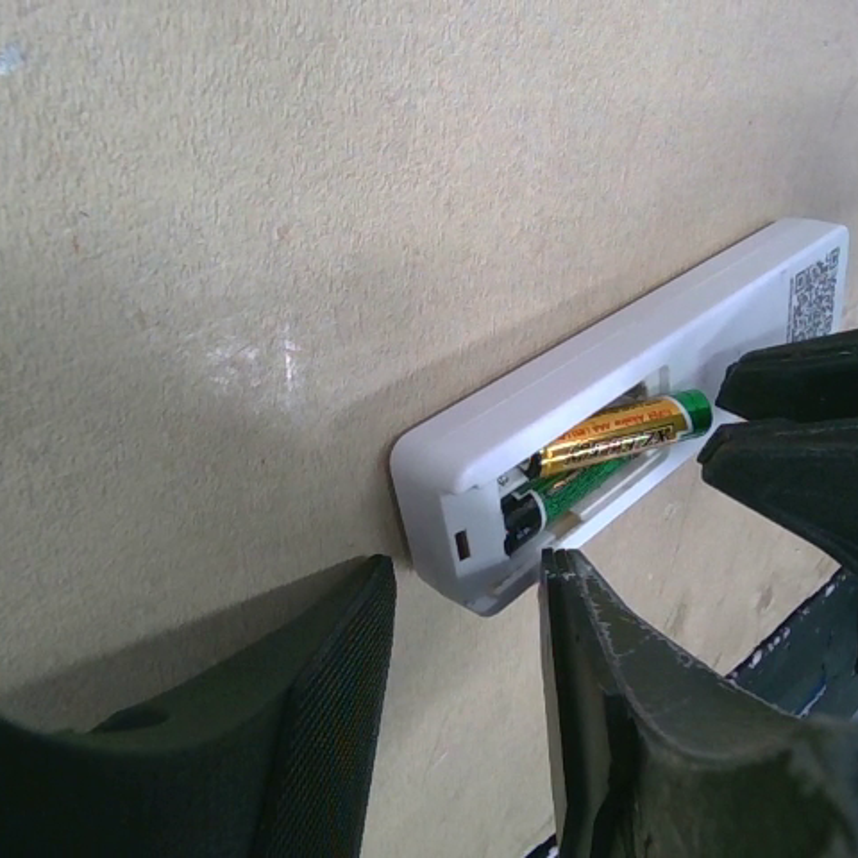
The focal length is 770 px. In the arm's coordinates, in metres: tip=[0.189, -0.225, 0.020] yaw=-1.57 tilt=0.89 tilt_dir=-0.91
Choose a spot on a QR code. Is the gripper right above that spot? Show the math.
QR code: at (814, 285)
Going straight down, the gripper lands at: (476, 561)
Gap right in the picture ~ 0.115 m
Gap up in the picture ~ 0.042 m
Picture right, in the arm's axes = (cos(yaw), sin(yaw)) = (cos(-1.57), sin(-1.57)) = (0.001, -1.000)
Picture up, in the arm's axes = (-sin(yaw), cos(yaw)) = (1.000, 0.001)
Move = gap right * picture right + gap up * picture up = 0.115 * (0.001, -1.000) + 0.042 * (1.000, 0.001) = (0.042, -0.115) m
New position = tip + move = (0.189, -0.225) + (0.042, -0.115) = (0.231, -0.340) m
Distance to move = sqrt(0.042**2 + (-0.115)**2) = 0.122 m
Lined up (within 0.02 m)? 0.122 >= 0.02, so no
